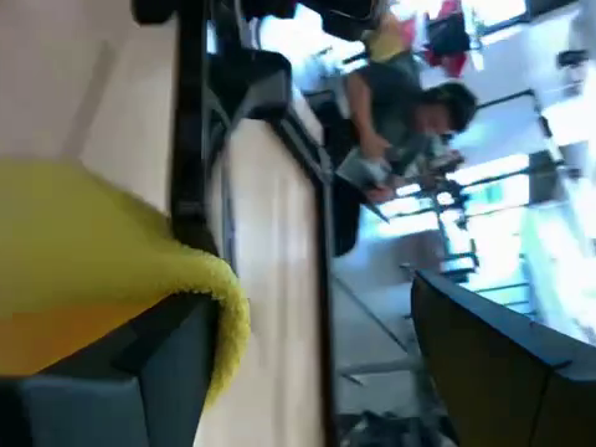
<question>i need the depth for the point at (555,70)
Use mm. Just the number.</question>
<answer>3588</answer>
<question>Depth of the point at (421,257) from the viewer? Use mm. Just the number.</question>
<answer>4023</answer>
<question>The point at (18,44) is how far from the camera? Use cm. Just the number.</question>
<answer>25</answer>
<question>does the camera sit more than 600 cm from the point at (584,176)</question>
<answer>nope</answer>
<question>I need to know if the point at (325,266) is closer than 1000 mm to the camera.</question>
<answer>yep</answer>
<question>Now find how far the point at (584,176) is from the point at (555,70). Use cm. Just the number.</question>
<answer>97</answer>
